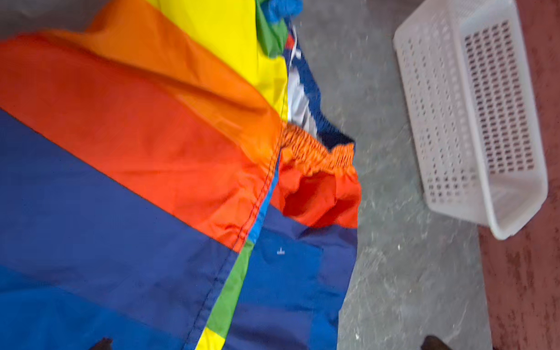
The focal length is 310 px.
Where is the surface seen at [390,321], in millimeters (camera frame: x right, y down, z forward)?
(151, 188, 426)

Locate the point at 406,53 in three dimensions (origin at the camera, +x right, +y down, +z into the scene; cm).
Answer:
(19.2, -17.3, 48.3)

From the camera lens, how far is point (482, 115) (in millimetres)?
614

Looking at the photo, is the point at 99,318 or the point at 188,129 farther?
the point at 188,129

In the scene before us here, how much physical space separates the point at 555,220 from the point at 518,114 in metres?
0.197

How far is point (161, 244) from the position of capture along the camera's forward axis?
0.701 ft

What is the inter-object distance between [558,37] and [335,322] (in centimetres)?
63.6

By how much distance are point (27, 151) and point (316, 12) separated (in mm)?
350

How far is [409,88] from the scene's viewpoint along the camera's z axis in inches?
19.38

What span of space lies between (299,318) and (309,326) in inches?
0.62

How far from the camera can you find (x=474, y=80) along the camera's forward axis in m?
0.615

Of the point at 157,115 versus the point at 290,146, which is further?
the point at 290,146

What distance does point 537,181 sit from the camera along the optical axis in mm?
561

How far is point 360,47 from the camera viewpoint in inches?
17.71

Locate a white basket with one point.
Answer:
(472, 98)

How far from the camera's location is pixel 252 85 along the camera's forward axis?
0.886ft

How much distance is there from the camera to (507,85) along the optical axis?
0.579 metres

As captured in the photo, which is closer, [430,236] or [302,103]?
[302,103]
